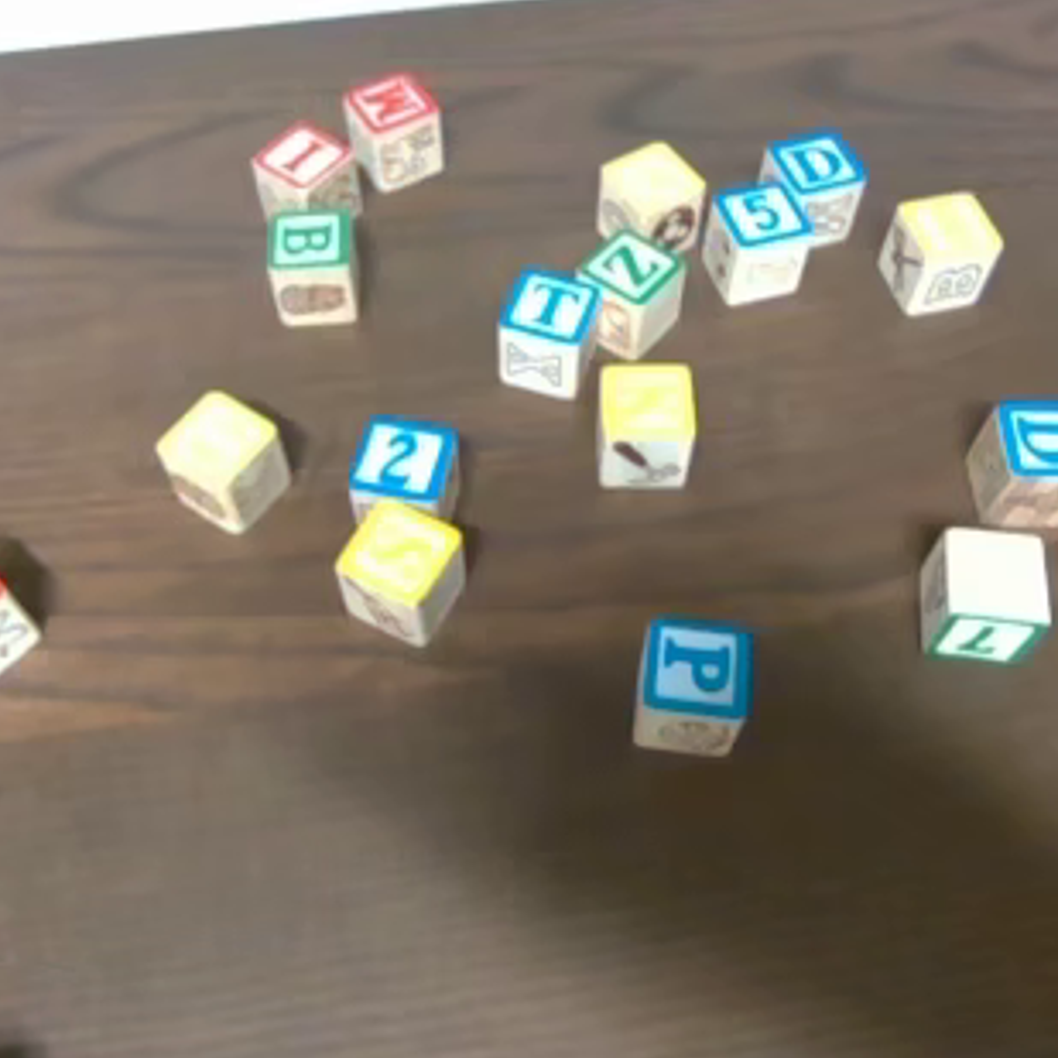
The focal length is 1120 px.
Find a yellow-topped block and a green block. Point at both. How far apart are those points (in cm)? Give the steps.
Yellow-topped block: pixel (402, 546), depth ≈ 34.2 cm
Green block: pixel (313, 234), depth ≈ 40.8 cm
Offset in the image plane ≈ 12.3 cm
Depth offset = 40.8 - 34.2 = 6.6 cm
Total distance = sqrt(offset in the image plane^2 + depth offset^2) = sqrt(12.3^2 + 6.6^2) = 14.0 cm
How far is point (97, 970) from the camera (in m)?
0.311
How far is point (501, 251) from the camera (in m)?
0.445
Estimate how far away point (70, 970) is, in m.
0.311
